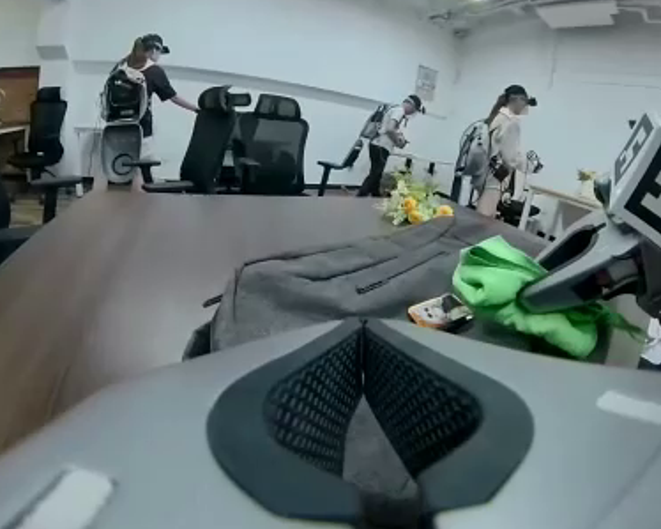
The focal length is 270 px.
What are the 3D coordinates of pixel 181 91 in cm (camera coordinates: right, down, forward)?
(-180.1, -188.1, 244.8)

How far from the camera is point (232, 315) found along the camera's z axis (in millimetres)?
224

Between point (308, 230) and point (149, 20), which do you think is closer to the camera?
point (308, 230)

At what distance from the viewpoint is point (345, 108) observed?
126.91 inches

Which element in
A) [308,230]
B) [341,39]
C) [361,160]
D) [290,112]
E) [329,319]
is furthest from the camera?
[361,160]

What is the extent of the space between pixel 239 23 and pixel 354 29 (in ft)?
4.951

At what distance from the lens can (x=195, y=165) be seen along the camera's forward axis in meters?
1.400

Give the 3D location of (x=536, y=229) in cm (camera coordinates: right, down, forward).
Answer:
(254.3, -31.3, 274.6)

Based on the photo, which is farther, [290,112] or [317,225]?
[290,112]

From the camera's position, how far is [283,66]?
262.5 centimetres

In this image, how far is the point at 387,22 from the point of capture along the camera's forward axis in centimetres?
263.8

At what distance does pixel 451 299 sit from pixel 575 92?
3.858 meters

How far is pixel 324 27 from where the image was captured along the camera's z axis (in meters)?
2.472

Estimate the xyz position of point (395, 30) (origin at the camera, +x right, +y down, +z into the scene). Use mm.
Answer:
(876, -3254, 2735)

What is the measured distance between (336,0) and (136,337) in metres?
3.940

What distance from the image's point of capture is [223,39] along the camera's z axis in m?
2.233

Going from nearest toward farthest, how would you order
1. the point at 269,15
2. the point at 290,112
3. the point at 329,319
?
the point at 329,319
the point at 290,112
the point at 269,15

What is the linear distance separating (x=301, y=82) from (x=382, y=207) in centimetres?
300.5

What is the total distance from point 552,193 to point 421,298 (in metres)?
2.614

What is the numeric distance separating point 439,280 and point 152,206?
59.3 centimetres

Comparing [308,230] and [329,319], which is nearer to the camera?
[329,319]

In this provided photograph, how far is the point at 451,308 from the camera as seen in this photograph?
0.291 meters

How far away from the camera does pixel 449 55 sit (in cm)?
318.5
